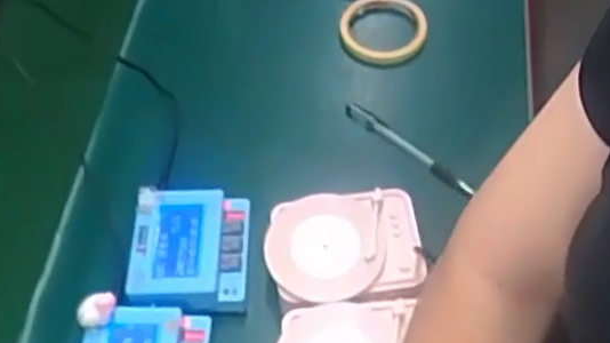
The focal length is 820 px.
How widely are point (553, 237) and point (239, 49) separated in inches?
25.34

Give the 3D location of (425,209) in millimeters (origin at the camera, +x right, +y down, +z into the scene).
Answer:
(168, 53, 1133)

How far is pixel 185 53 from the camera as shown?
3.035ft

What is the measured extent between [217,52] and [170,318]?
0.379 meters

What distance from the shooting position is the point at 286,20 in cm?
97.2

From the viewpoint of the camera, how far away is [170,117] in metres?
0.931

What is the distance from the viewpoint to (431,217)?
1.126 meters

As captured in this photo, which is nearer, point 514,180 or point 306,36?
point 514,180

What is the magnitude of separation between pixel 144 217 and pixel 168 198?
1.08 inches

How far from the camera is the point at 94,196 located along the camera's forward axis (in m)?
0.790

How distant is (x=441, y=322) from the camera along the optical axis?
0.420 m

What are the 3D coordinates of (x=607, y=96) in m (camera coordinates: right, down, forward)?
(0.126, -0.031, 0.335)

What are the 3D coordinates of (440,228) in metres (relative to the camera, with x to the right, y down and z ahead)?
(0.186, 0.078, 1.122)

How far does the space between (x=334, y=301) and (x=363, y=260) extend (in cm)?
4.4

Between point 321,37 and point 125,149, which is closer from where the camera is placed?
point 125,149

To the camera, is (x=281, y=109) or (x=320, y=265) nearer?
(x=320, y=265)

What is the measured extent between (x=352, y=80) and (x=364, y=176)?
0.137 m

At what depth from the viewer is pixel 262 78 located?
3.270 ft

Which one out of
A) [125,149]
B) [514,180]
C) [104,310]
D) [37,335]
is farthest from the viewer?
[125,149]

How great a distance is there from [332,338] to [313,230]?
10.1cm

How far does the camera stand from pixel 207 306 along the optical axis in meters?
0.713

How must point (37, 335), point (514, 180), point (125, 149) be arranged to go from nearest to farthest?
point (514, 180)
point (37, 335)
point (125, 149)

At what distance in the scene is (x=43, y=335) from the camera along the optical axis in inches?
28.38
